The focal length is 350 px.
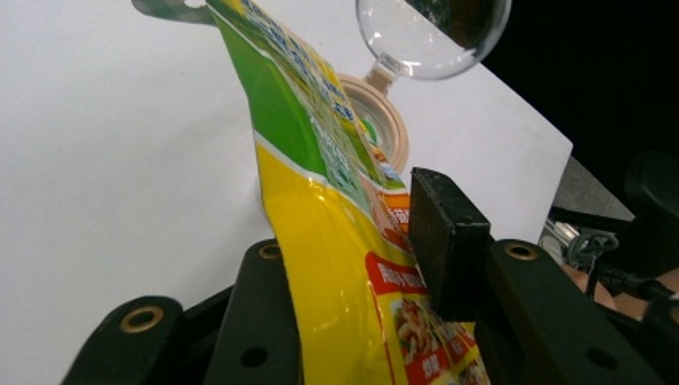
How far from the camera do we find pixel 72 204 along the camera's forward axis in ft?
0.717

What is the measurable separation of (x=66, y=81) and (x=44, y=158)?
6.3 cm

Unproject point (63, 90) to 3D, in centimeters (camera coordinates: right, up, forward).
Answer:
(-19.6, 7.2, 24.5)

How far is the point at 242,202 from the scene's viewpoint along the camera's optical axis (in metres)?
0.258

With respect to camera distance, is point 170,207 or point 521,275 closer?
point 521,275

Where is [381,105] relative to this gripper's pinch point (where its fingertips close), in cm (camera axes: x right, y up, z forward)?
(1.7, 5.7, 10.6)

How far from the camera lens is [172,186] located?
0.244 metres

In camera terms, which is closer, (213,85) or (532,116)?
(213,85)

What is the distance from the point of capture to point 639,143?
96.3 centimetres

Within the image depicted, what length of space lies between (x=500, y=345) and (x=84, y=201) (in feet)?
0.819

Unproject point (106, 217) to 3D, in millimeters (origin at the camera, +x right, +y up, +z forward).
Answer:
(-150, -16, 222)

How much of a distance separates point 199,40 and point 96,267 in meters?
0.201

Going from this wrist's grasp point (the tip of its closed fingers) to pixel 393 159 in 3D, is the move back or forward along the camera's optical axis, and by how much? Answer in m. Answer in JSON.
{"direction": "forward", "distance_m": 0.093}

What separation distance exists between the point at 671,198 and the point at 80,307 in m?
0.491

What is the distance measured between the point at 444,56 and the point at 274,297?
179 mm

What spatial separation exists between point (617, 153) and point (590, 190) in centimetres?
45.5

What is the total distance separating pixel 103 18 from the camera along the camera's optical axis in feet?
0.913

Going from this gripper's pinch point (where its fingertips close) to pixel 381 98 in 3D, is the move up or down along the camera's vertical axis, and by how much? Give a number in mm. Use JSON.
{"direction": "up", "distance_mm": 61}

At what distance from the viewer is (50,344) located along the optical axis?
0.188 metres

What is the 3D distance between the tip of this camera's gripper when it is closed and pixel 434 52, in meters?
0.128

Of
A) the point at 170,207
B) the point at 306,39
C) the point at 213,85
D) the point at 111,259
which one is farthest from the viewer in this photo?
the point at 306,39

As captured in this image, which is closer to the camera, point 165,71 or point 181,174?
point 181,174

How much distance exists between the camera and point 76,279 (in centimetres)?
20.3

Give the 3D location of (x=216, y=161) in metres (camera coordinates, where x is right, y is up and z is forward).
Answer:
(-0.093, 0.024, 0.263)

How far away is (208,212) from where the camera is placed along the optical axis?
0.808ft

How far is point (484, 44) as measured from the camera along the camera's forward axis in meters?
0.183

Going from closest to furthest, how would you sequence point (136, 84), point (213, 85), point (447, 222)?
point (447, 222) < point (136, 84) < point (213, 85)
